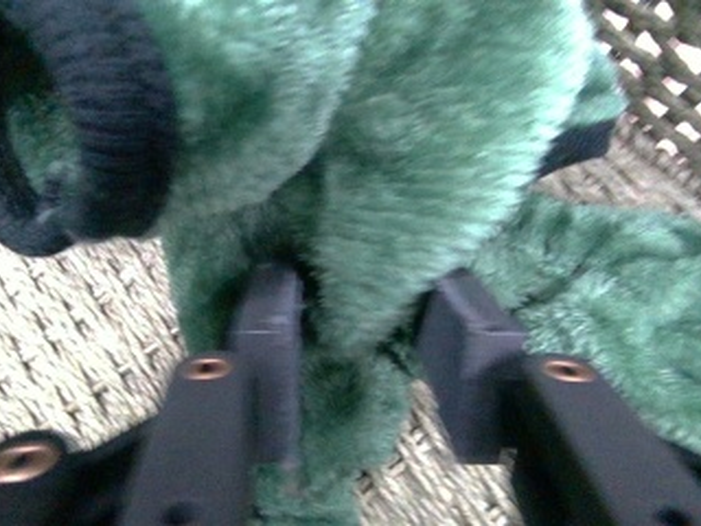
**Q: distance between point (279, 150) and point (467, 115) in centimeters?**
About 3.5 centimeters.

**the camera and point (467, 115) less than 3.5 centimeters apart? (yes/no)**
No.

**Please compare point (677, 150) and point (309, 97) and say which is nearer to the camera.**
Point (309, 97).

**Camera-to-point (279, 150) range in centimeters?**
About 7.5 centimeters.

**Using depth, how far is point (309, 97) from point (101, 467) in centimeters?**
About 5.9 centimeters.

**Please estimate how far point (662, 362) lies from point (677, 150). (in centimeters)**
About 6.6 centimeters.

